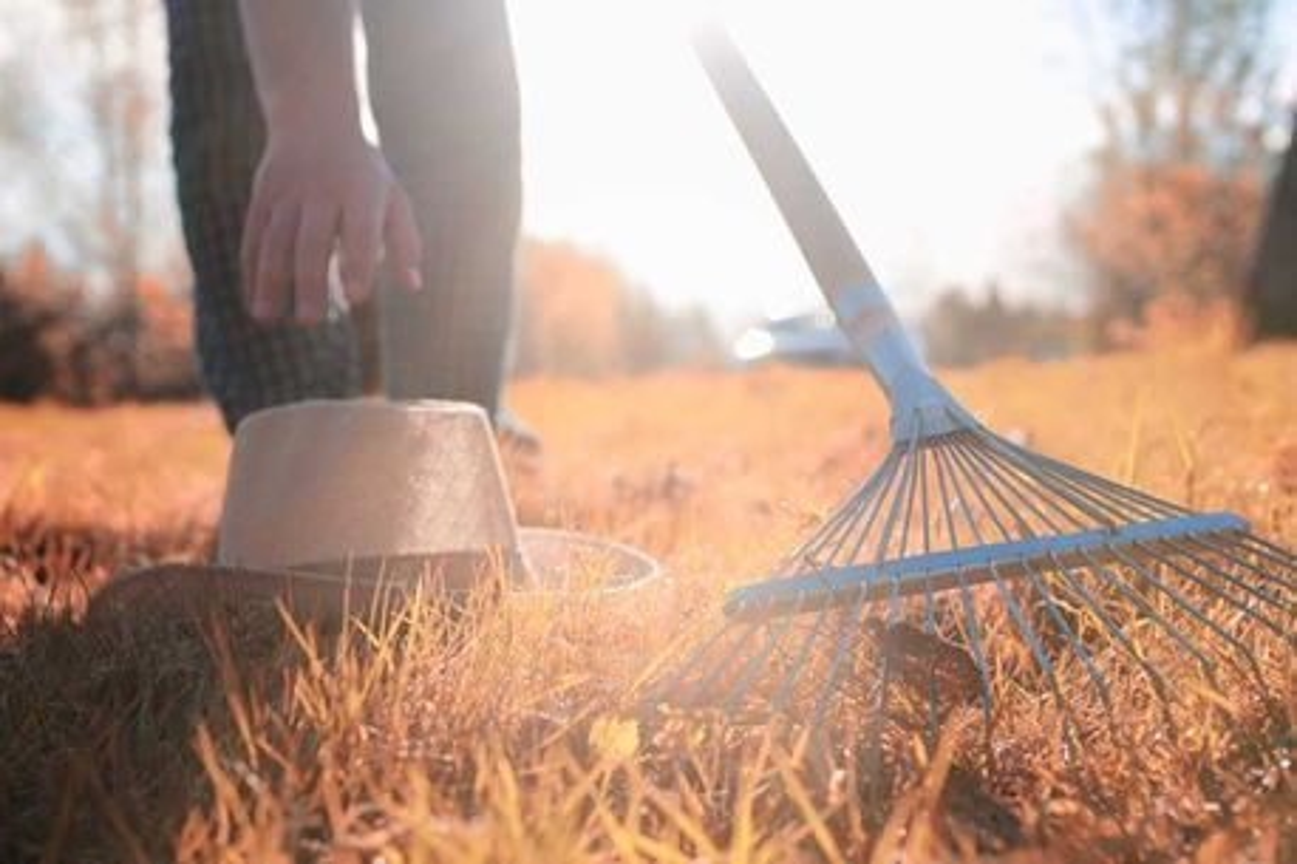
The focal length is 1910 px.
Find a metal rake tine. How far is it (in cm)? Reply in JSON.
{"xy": [890, 610], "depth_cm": 92.3}
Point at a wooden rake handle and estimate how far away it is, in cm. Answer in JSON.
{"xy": [825, 242], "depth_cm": 113.4}
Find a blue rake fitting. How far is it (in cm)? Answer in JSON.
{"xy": [964, 565], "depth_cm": 94.9}
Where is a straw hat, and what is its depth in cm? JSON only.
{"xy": [383, 511], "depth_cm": 116.9}
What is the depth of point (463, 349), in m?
1.495
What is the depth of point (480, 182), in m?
1.453
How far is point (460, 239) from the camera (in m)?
1.463
